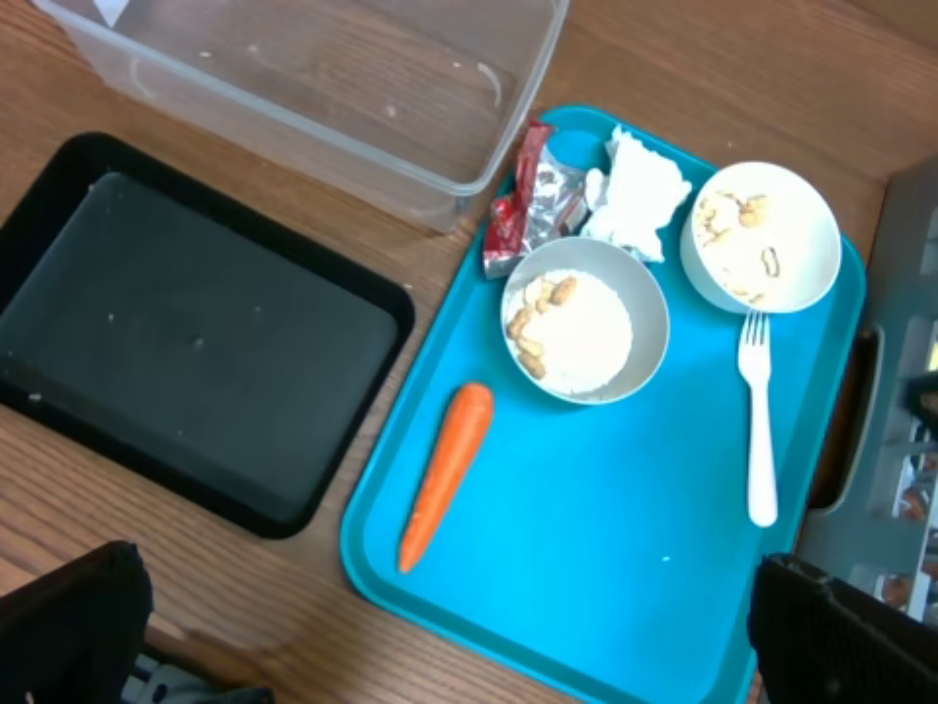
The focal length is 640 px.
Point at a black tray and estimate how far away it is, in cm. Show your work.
Location: (157, 313)
Edge pixels: (103, 455), (235, 201)
Apparent span = √((235 − 103)² + (455 − 201)²) = 286 px
True span ≈ 19.8 cm
Distance from the camera = focal length × true span ÷ apparent span = 640 × 19.8 ÷ 286 = 44.3 cm
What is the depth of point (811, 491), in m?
0.481
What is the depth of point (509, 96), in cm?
51.7
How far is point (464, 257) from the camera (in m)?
0.488
